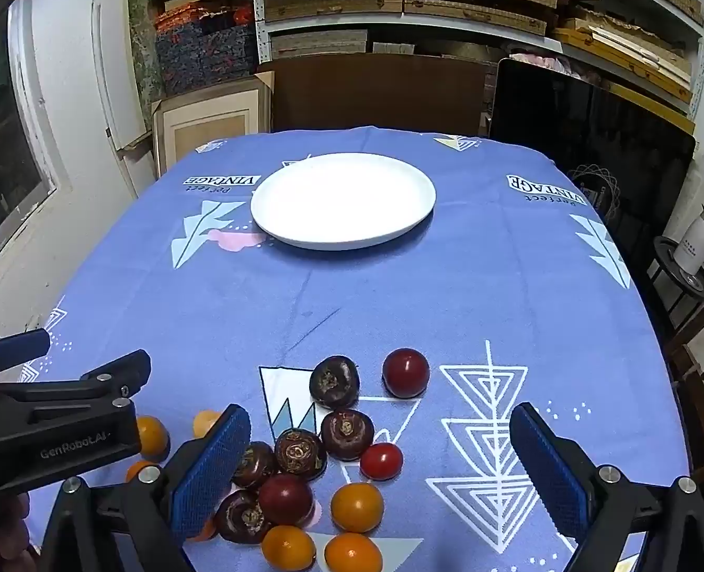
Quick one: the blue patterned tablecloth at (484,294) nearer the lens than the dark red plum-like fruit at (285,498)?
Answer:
No
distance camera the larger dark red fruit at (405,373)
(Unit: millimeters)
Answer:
Its depth is about 243mm.
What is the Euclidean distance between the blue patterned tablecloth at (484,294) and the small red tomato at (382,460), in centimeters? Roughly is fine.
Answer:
~21cm
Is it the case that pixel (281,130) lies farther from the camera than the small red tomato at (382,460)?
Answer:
Yes
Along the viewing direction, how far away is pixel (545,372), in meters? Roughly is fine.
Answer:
About 0.26m from the camera.
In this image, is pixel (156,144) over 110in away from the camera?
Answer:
No
